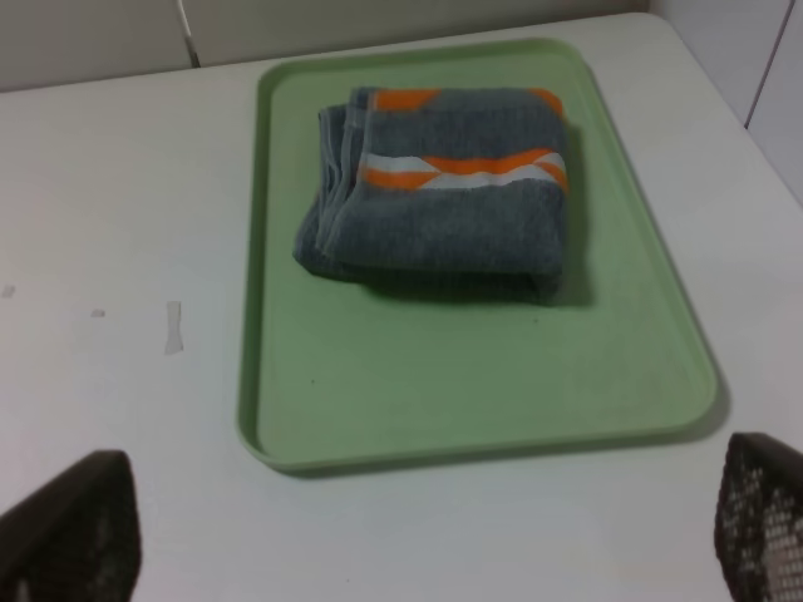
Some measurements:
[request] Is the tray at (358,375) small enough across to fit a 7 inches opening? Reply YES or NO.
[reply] NO
